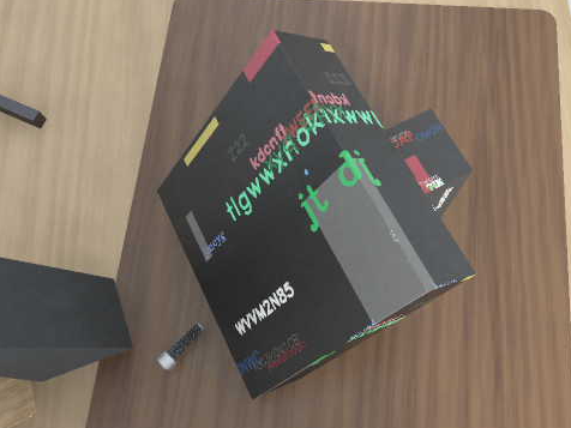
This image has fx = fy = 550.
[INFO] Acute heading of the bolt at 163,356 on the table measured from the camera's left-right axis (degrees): 47
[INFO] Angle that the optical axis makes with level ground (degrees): 70
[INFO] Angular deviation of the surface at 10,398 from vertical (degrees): 0
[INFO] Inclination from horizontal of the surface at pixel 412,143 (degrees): 0
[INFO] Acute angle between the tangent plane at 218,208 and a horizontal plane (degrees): 49
